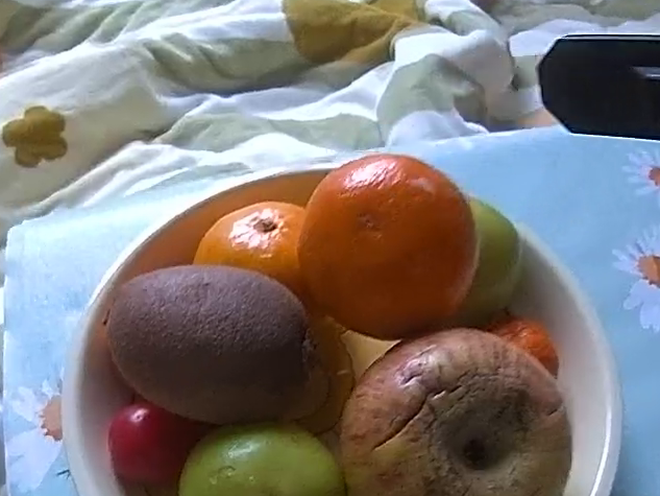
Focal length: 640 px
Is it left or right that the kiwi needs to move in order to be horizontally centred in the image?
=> right
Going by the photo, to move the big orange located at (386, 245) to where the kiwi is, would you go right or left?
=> left
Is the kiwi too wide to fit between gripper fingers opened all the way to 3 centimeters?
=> yes
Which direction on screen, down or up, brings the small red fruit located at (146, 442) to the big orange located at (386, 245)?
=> up
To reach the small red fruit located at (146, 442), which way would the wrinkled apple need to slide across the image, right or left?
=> left
